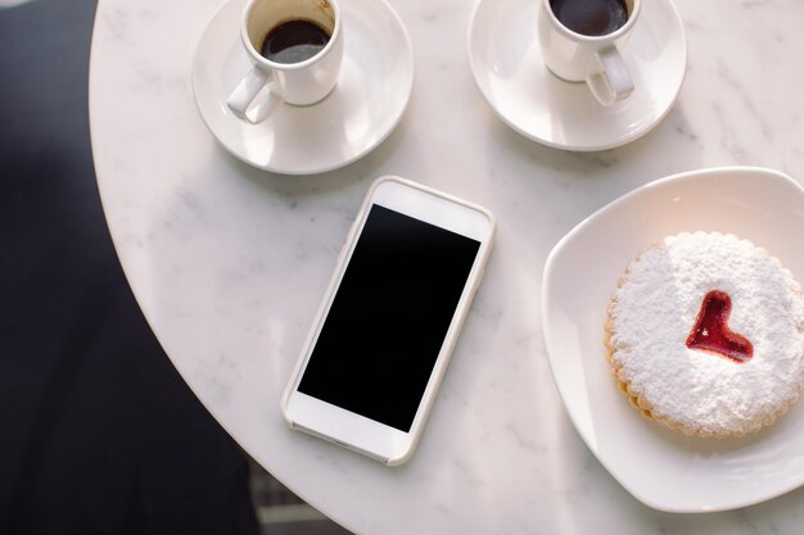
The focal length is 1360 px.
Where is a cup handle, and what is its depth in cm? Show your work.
Pixel: (609, 77)
Endpoints: (604, 49), (613, 103)
Size in the image = √((613 - 604)² + (103 - 49)²) = 55 px
Actual size ≈ 2.3 cm
Depth = focal length × actual size / size in the image = 1360 × 2.3 / 55 = 56.9 cm
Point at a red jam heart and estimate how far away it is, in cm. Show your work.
Pixel: (718, 330)
Endpoints: (704, 298), (739, 362)
Size in the image = √((739 - 704)² + (362 - 298)²) = 73 px
Actual size ≈ 3.1 cm
Depth = focal length × actual size / size in the image = 1360 × 3.1 / 73 = 57.8 cm
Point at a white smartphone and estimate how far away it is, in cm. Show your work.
Pixel: (391, 318)
Endpoints: (342, 444), (439, 193)
Size in the image = √((439 - 342)² + (444 - 193)²) = 269 px
Actual size ≈ 11.9 cm
Depth = focal length × actual size / size in the image = 1360 × 11.9 / 269 = 60.2 cm
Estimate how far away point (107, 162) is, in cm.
62.2
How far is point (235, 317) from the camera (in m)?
0.611
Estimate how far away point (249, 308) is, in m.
0.612
